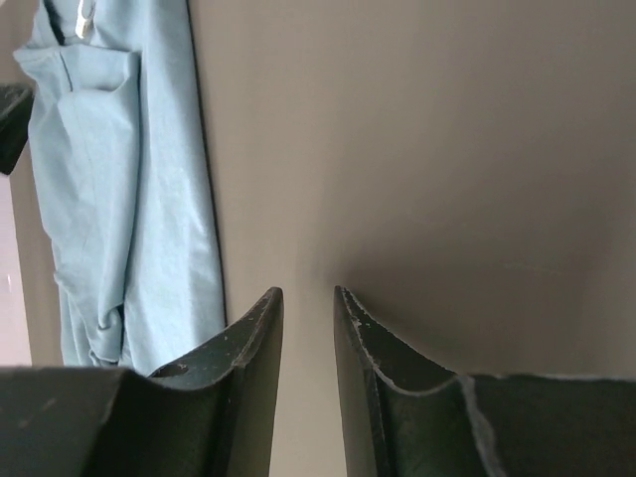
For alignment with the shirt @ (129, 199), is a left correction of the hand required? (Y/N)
Y

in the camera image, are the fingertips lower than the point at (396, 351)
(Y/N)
N

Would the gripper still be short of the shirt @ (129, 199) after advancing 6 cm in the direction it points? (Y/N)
Y

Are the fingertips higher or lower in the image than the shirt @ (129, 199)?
lower

